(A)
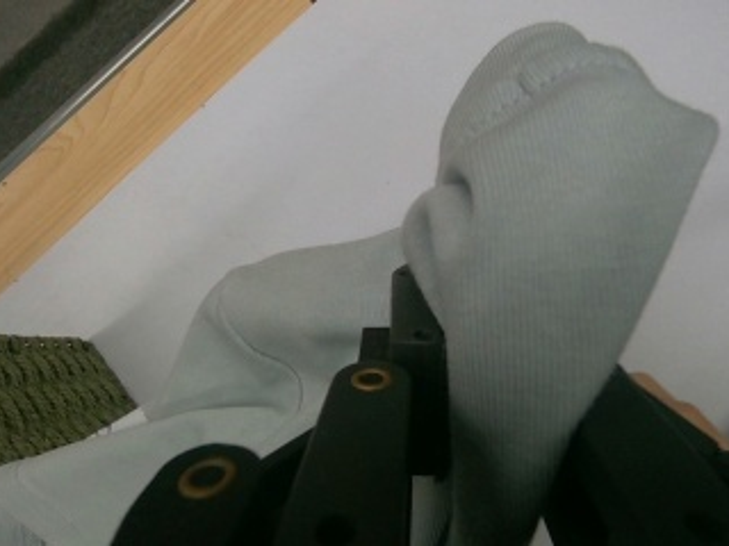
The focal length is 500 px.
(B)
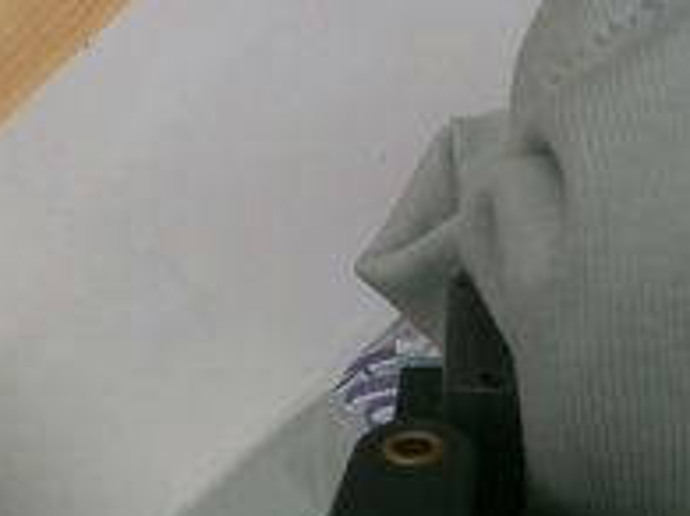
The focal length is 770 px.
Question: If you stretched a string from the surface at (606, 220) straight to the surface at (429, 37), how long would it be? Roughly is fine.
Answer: 12 inches.

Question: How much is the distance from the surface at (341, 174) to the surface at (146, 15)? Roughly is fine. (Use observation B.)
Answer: 5 inches.

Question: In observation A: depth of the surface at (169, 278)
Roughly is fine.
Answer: 15 inches.

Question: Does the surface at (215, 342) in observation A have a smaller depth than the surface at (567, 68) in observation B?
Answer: No.

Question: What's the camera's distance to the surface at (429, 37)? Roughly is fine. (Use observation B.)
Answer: 13 inches.

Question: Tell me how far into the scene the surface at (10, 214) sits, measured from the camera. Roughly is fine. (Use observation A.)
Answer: 17 inches.

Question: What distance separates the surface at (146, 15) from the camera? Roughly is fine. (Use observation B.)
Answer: 15 inches.

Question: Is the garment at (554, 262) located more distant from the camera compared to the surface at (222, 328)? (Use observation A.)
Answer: No.

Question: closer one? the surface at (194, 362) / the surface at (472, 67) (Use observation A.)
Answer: The surface at (194, 362).

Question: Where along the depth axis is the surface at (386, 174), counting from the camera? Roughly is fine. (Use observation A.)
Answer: 14 inches.

